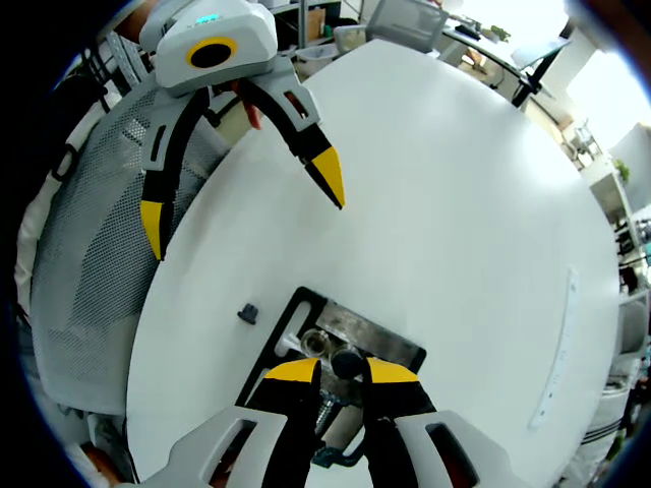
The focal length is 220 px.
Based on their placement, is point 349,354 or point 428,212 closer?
point 349,354

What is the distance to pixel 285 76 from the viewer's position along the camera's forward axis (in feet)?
0.368

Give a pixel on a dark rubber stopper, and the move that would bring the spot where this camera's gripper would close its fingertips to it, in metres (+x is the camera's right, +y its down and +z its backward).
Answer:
[348,363], offset (0.003, 0.001, 0.008)

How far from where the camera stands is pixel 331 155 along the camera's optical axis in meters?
0.151

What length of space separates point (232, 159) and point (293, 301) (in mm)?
191

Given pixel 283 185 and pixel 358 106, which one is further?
pixel 358 106

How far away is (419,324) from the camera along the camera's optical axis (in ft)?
0.641

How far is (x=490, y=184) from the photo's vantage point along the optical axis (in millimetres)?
246

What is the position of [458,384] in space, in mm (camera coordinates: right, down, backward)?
(135, 140, -181)

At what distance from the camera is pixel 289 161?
230 millimetres

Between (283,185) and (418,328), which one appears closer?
(418,328)

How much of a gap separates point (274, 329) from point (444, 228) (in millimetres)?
208

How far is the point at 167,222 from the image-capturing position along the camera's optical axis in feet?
0.425

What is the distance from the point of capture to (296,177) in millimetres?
225

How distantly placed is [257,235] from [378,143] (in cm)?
18.5

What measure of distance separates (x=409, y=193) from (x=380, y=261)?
0.089m

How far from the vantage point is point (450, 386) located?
0.180 meters

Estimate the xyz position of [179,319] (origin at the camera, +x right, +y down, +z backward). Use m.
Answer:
(-0.168, 0.066, -0.180)
